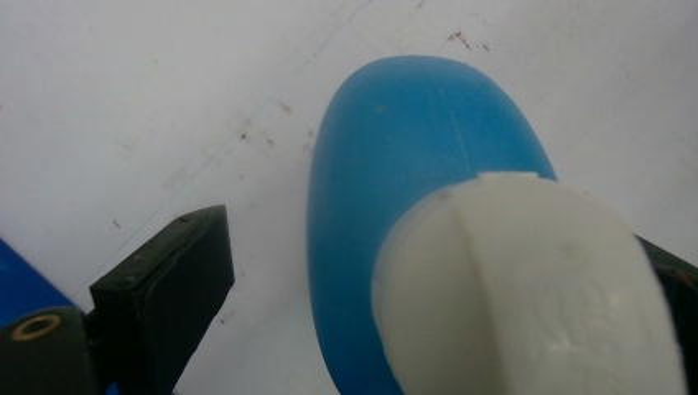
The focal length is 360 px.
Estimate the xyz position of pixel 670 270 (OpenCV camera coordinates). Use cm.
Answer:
(5.6, 1.3, 6.2)

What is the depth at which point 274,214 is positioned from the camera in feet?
0.734

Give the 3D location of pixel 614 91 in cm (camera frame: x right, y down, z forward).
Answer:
(18.1, -7.3, 24.2)

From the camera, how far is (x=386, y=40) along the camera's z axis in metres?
0.232

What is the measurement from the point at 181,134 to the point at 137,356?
0.184m

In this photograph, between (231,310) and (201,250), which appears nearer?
(201,250)

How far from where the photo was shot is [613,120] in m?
0.241

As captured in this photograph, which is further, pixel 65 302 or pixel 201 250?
pixel 65 302

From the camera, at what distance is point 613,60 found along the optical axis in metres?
0.242

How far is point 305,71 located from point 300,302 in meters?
0.146

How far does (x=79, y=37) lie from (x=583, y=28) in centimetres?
32.8

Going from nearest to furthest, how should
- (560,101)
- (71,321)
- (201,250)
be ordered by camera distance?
(71,321) < (201,250) < (560,101)

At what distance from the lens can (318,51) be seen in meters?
0.229

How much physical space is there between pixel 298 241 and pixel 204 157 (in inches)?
3.08

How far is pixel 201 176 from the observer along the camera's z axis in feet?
0.726

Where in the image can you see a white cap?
(529, 288)

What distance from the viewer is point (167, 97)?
22.2cm

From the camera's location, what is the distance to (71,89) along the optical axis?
0.716ft
